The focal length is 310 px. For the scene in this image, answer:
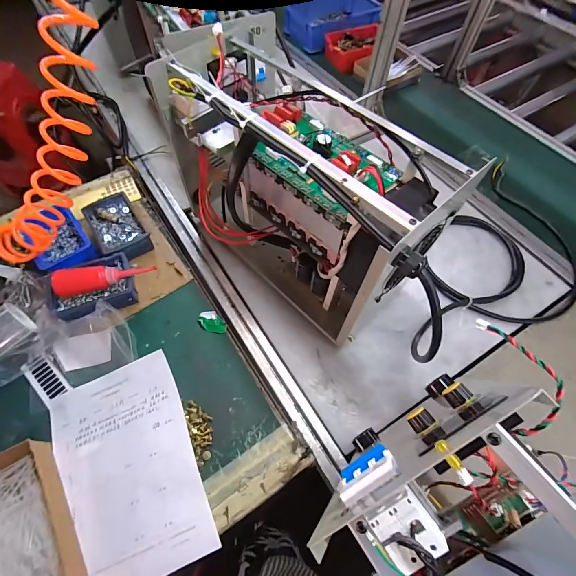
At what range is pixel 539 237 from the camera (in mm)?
742

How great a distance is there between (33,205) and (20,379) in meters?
0.295

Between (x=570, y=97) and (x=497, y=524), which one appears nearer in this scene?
(x=497, y=524)

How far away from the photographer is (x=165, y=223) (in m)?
0.713

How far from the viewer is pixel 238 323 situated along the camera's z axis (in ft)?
1.960

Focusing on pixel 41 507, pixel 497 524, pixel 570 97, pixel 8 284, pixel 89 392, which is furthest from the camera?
pixel 570 97

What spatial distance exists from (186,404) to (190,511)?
0.484 feet

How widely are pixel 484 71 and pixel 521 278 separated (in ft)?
5.096

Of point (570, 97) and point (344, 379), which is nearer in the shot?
point (344, 379)

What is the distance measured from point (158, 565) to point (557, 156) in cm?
122.1

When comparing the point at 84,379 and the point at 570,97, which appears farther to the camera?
the point at 570,97

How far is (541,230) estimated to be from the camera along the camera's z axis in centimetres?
74.4

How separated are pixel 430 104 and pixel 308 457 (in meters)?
1.091

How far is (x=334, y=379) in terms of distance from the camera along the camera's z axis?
547 mm

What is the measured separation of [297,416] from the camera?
51.4 cm

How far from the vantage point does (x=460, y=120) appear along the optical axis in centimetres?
98.9

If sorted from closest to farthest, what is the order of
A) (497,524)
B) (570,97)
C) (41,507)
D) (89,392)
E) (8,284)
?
1. (497,524)
2. (41,507)
3. (89,392)
4. (8,284)
5. (570,97)

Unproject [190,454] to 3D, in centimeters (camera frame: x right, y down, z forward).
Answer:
(-14.4, 24.7, 44.1)

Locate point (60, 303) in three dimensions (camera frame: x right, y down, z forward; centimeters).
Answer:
(-40.8, 3.0, 54.3)

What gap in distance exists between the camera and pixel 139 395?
1.599 ft

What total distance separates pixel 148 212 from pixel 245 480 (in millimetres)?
590

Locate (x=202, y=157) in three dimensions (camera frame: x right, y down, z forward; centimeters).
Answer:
(-15.9, -23.9, 58.2)

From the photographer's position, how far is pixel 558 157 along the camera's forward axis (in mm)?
851
